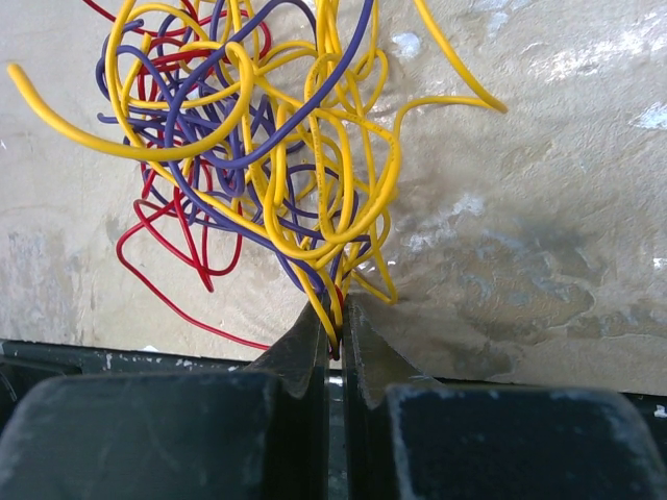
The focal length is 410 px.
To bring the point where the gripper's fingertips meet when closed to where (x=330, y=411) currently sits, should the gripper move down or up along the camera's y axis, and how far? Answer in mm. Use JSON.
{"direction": "down", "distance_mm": 43}

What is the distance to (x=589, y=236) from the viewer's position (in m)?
0.108

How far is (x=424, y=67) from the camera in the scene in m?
0.122

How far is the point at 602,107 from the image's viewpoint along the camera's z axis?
0.102m

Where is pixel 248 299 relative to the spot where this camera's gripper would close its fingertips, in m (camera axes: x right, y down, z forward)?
(-0.040, 0.001, 0.031)

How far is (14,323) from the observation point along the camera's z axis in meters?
0.327

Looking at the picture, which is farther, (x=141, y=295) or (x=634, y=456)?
(x=141, y=295)

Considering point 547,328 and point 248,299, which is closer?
point 547,328

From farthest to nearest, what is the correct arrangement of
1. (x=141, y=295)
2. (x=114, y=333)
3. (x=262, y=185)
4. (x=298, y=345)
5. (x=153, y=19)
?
(x=114, y=333) > (x=141, y=295) > (x=153, y=19) > (x=262, y=185) > (x=298, y=345)

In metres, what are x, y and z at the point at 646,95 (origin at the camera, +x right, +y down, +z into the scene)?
(0.073, -0.039, 0.097)

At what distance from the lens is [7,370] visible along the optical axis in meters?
0.311

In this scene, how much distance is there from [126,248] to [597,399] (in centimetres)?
23.7

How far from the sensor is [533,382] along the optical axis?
123 millimetres

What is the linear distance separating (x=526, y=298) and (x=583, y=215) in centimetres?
2.8

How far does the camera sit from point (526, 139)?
0.367 feet

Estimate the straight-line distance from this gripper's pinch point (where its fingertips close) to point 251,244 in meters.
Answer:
0.049

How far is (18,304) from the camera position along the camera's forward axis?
316 mm

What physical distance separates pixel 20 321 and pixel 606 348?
0.388 meters

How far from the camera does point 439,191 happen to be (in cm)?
12.8

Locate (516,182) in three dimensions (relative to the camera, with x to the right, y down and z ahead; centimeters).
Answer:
(4.9, -2.1, 11.5)

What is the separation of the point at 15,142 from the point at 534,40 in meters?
0.314

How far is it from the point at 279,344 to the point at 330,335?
18 mm

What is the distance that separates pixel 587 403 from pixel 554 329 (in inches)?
3.76

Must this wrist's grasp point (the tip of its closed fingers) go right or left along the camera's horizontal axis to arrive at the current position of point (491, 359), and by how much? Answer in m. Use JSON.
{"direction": "right", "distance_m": 0.049}

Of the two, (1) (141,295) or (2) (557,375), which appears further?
(1) (141,295)

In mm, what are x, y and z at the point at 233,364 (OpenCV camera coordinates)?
(-51, 51, 193)

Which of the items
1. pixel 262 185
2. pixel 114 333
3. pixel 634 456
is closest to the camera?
pixel 634 456
